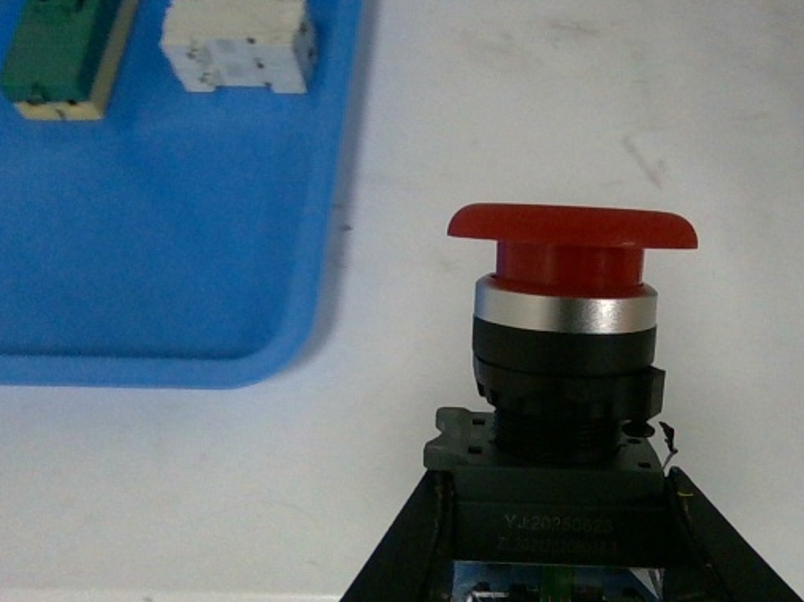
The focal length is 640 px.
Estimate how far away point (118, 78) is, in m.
0.38
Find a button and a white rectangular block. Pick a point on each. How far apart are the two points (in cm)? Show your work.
Button: pixel (565, 339), depth ≈ 8.9 cm
White rectangular block: pixel (237, 41), depth ≈ 35.1 cm
Offset in the image plane ≈ 22.3 cm
Depth offset = 35.1 - 8.9 = 26.2 cm
Total distance = sqrt(offset in the image plane^2 + depth offset^2) = sqrt(22.3^2 + 26.2^2) = 34.4 cm
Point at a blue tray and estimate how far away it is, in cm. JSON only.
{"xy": [173, 260], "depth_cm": 32.9}
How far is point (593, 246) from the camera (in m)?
0.09
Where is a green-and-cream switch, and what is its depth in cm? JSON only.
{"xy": [62, 30], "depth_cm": 35.7}
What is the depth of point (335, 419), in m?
0.30
